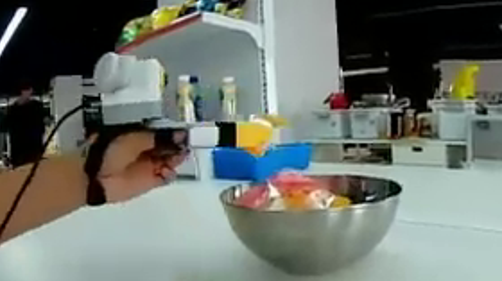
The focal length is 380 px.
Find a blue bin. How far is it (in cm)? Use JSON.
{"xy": [233, 163], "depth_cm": 111.1}
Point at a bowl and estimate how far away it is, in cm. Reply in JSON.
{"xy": [296, 240], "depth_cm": 34.0}
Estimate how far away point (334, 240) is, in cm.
34.3
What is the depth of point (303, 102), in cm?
339.3
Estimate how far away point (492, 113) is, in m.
2.169
